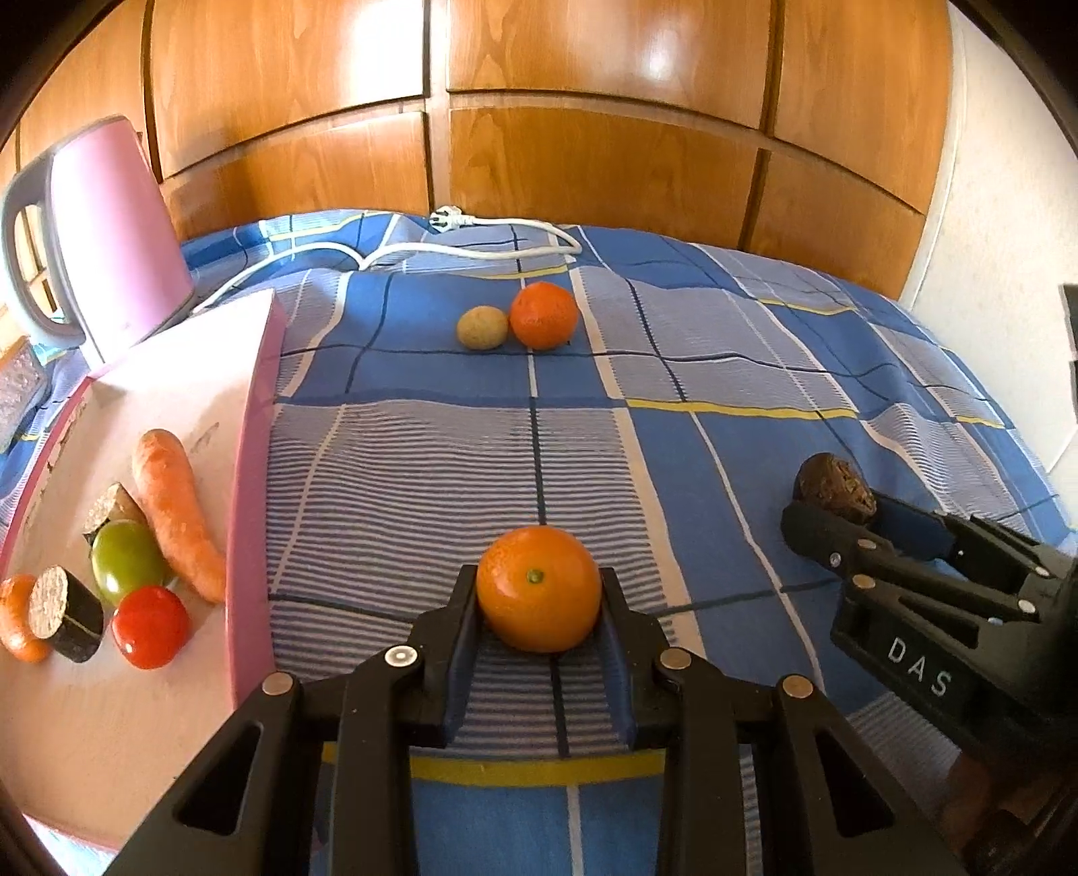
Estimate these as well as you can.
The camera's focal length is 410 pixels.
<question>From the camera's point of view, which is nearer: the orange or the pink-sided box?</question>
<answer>The orange</answer>
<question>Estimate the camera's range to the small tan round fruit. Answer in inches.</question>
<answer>~8.3 inches</answer>
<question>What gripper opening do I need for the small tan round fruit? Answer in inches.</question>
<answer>~1.2 inches</answer>
